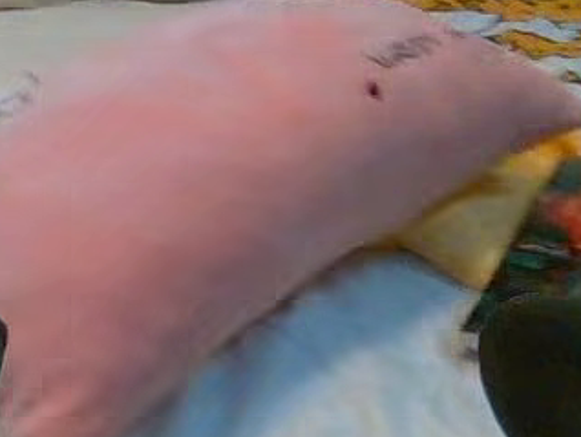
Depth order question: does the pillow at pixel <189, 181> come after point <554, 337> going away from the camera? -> yes
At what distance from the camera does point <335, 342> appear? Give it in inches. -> Roughly 15.8in.
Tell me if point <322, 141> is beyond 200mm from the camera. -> yes
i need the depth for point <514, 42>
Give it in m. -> Roughly 0.933m.
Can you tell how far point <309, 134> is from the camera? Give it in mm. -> 347mm or so.
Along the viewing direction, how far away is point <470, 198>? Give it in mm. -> Maybe 486mm.
